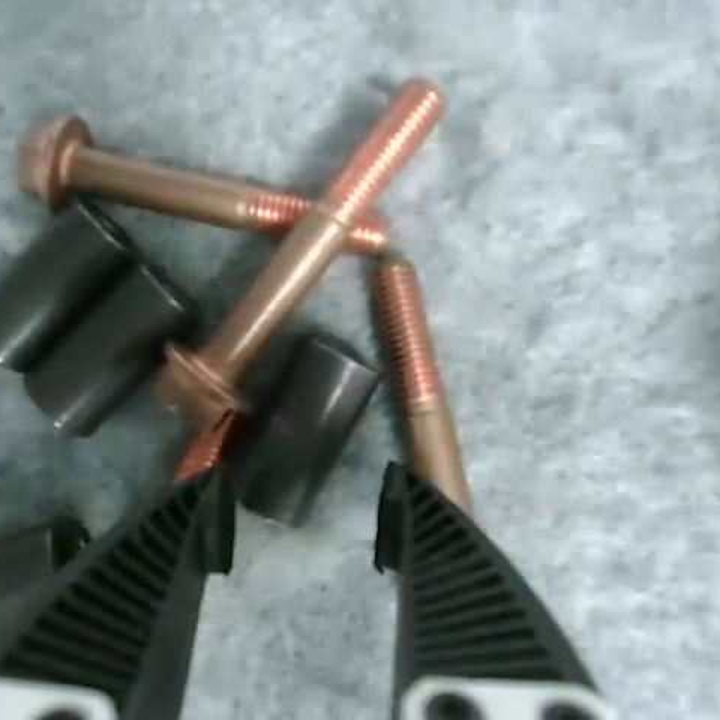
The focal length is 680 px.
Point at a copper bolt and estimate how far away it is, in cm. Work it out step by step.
Position in the image: (198, 381)
Edge pixels: (180, 413), (401, 90)
Span in the image = √((401 - 180)² + (413 - 90)²) = 391 px
Real span ≈ 7.1 cm
Distance = focal length × real span / span in the image = 680 × 7.1 / 391 = 12.3 cm
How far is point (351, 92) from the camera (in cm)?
13.8
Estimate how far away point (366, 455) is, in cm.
13.4
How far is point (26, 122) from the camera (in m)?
0.147
